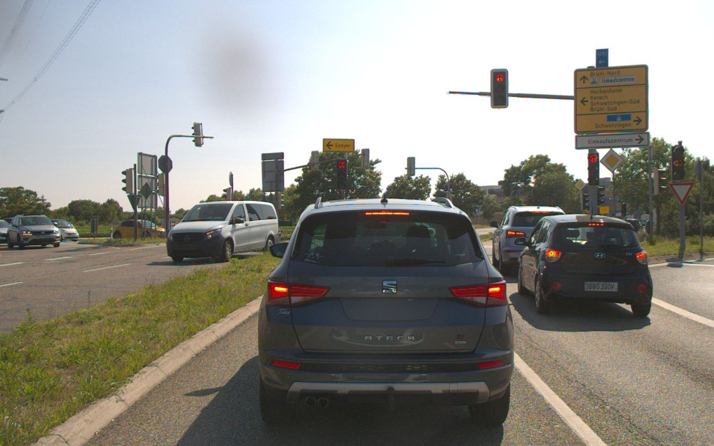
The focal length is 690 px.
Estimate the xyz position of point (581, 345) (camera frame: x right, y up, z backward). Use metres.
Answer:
(2.61, -1.36, -8.06)

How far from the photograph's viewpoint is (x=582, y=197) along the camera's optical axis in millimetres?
48933

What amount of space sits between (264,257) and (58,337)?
39.6ft

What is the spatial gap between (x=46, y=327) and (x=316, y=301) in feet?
16.5

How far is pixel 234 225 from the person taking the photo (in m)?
22.0

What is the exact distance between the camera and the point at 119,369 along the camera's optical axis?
6035 millimetres

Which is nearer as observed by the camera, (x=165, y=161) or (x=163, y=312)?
(x=163, y=312)

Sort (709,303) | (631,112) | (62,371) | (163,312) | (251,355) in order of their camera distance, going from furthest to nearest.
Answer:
(631,112), (709,303), (163,312), (251,355), (62,371)

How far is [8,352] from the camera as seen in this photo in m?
6.17

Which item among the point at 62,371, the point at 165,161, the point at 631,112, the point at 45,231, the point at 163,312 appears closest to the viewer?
the point at 62,371

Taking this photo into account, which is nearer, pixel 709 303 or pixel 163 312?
pixel 163 312

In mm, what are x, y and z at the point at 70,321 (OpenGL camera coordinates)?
(-3489, -1147, -8479)

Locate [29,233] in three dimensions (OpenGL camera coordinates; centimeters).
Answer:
(-1573, -48, -3336)

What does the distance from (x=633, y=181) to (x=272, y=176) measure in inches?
1374

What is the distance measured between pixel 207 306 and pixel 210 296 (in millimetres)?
855

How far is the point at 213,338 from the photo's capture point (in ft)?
26.6

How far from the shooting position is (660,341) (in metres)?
8.30

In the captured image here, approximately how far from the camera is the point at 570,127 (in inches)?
990

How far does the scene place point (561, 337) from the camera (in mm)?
8553

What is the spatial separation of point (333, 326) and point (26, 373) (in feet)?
9.87

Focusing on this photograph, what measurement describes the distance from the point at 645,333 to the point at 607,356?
164 centimetres

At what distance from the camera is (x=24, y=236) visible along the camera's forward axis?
33.2m

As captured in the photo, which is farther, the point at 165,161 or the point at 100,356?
the point at 165,161
